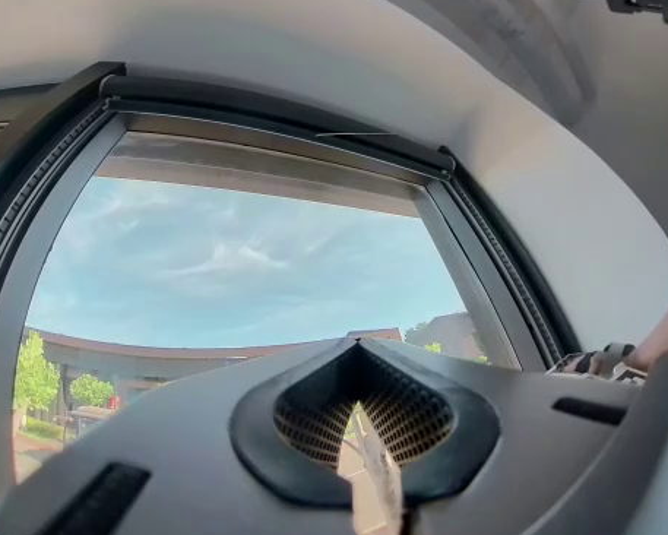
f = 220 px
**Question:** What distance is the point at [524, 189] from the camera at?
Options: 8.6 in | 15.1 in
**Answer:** 15.1 in

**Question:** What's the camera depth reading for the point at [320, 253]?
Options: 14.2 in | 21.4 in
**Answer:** 21.4 in

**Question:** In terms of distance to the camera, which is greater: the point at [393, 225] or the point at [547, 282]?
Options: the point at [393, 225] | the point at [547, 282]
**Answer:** the point at [393, 225]

